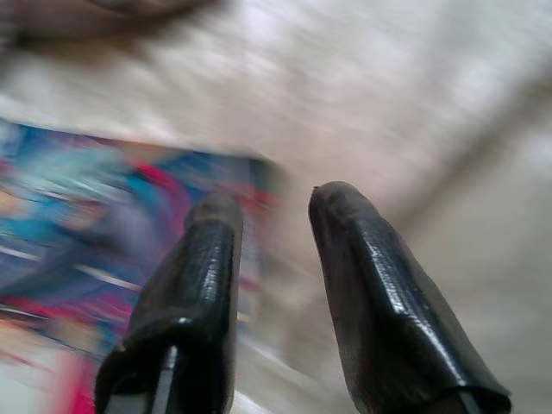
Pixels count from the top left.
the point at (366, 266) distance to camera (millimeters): 62
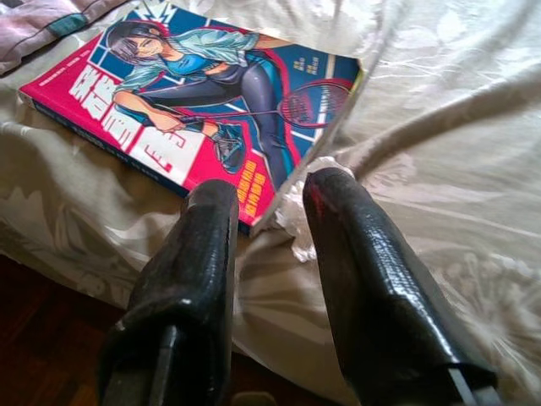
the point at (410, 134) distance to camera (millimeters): 245
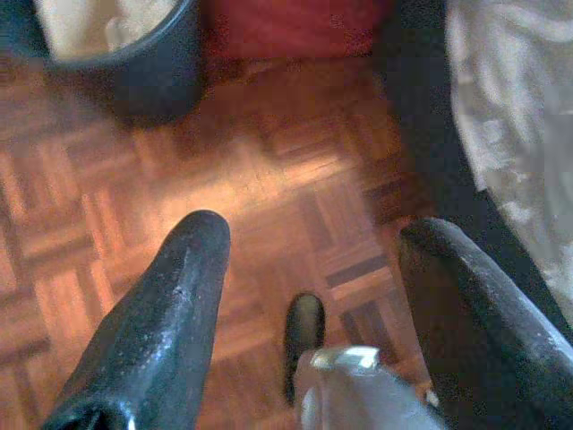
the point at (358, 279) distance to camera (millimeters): 674
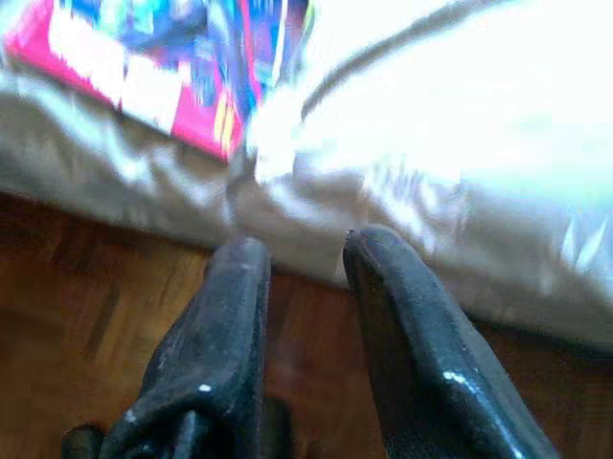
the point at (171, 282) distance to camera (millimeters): 780
